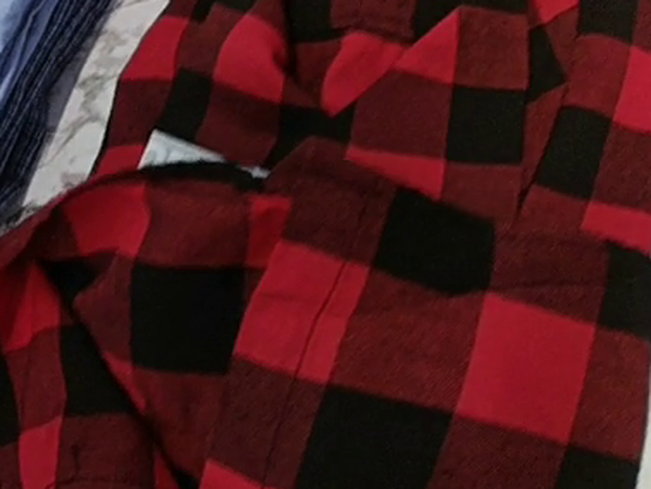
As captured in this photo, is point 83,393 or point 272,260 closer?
point 272,260

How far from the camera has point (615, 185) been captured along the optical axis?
0.210m

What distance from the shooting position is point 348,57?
0.828ft

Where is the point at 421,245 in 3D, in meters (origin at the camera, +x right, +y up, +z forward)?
(0.030, 0.000, 0.186)

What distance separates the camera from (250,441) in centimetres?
18.4

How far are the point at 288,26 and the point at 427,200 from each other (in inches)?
5.05

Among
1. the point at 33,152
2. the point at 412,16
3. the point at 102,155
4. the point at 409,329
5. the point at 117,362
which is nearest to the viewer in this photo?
the point at 409,329

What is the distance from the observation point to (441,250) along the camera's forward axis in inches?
7.38

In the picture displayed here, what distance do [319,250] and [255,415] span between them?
0.057 metres

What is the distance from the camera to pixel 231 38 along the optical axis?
25.9 centimetres

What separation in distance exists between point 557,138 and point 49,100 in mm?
291

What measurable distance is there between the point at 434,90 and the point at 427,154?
0.099 feet

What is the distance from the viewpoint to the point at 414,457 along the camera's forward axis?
0.173 m

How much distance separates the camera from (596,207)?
210 mm

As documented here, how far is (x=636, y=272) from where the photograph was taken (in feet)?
0.582

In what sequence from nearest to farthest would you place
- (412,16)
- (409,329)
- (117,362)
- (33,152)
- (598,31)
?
1. (409,329)
2. (117,362)
3. (598,31)
4. (412,16)
5. (33,152)

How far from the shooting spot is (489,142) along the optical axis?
23.0 centimetres

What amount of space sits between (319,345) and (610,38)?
177mm

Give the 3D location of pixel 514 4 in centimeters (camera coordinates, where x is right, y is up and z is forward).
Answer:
(8.5, 10.8, 24.4)

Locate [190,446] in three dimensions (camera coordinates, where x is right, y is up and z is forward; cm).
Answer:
(-4.9, -7.3, 20.2)

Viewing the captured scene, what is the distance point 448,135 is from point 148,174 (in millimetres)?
119

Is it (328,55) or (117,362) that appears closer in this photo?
(117,362)
